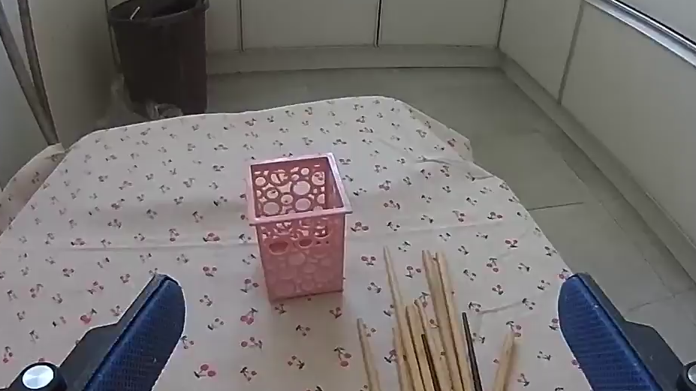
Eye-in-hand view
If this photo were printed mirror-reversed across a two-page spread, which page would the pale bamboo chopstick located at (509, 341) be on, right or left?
Left.
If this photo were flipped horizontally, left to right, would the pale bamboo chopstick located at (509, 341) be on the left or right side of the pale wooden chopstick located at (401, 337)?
Left.
